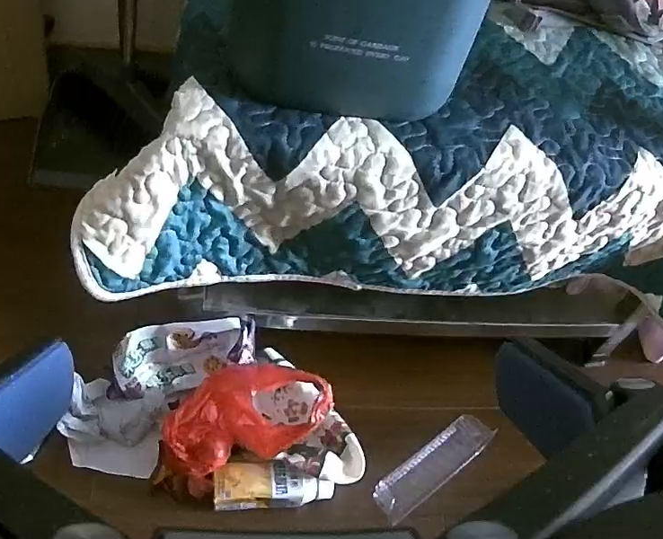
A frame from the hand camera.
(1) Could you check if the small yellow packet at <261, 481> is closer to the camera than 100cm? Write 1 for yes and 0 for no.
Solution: 1
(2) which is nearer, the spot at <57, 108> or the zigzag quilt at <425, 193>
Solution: The zigzag quilt at <425, 193>
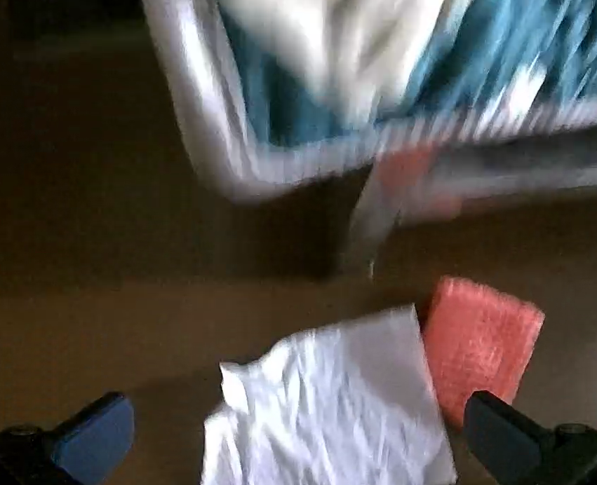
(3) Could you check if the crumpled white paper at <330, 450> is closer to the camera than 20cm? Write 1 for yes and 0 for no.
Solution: 0
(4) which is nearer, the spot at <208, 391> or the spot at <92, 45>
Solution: The spot at <208, 391>
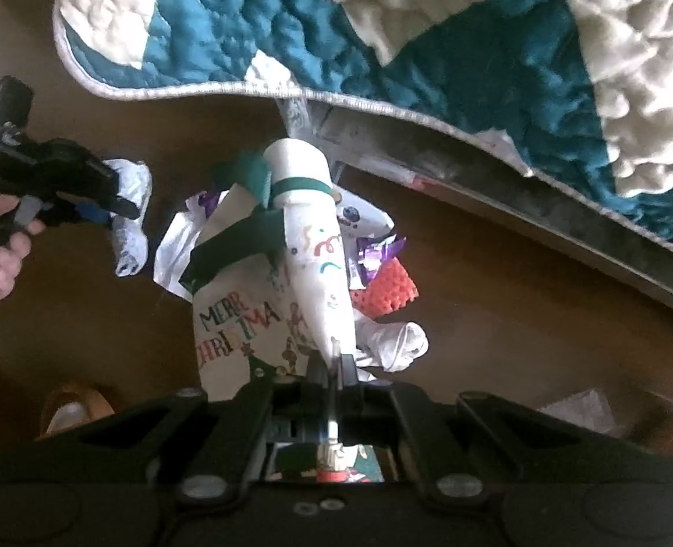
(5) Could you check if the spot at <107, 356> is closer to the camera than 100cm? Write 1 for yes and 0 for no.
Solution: 1
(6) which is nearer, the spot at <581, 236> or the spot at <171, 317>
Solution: The spot at <581, 236>
